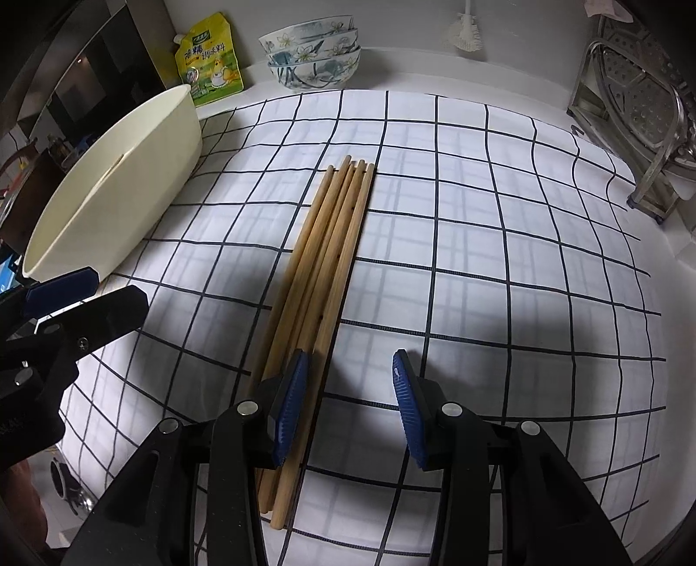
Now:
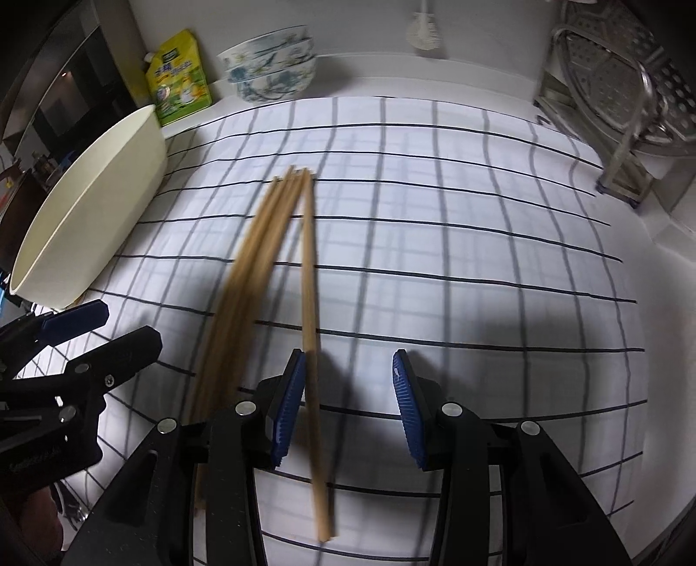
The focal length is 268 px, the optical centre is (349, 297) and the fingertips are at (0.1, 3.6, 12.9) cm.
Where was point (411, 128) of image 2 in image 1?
[463, 129]
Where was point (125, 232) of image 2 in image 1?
[156, 215]
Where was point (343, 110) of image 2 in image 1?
[394, 104]
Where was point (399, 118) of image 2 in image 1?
[451, 118]
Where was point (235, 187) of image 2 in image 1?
[284, 173]
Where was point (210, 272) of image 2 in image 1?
[262, 261]
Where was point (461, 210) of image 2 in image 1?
[514, 216]
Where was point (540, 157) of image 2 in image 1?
[581, 170]
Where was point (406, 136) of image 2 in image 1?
[459, 137]
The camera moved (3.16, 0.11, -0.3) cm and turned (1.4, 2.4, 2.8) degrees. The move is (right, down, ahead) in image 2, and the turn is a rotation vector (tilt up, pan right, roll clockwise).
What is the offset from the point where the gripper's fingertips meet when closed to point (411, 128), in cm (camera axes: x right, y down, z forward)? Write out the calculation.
In image 1: (463, 129)
Lens distortion: too large to triangulate
Depth by eye ≈ 20.4 cm
Right of the camera ≈ 5.7 cm
Down from the camera ≈ -15.3 cm
From the fingertips = (right, down, depth) - fingertips = (5.7, -15.3, 20.4) - (0.1, 3.6, 12.9) = (5.6, -18.9, 7.5) cm
Between the fingers? no
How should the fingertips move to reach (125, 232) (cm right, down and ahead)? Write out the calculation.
In image 1: (156, 215)
Lens distortion: too large to triangulate
Depth by eye ≈ 18.3 cm
Right of the camera ≈ -21.4 cm
Down from the camera ≈ -6.2 cm
From the fingertips = (right, down, depth) - fingertips = (-21.4, -6.2, 18.3) - (0.1, 3.6, 12.9) = (-21.5, -9.8, 5.4) cm
Between the fingers? no
